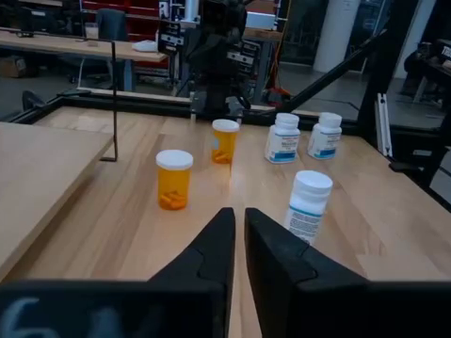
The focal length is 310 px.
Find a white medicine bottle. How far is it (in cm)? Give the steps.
Position in the image: (284, 134)
Edge pixels: (279, 163), (286, 113)
Size in the image = sqrt((286 - 279)^2 + (163 - 113)^2) = 50 px
Physical size ≈ 8.8 cm
Depth = focal length * physical size / size in the image = 310 * 8.8 / 50 = 54.6 cm
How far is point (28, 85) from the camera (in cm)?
347.7
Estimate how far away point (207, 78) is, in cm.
69.5
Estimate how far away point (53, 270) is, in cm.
28.4
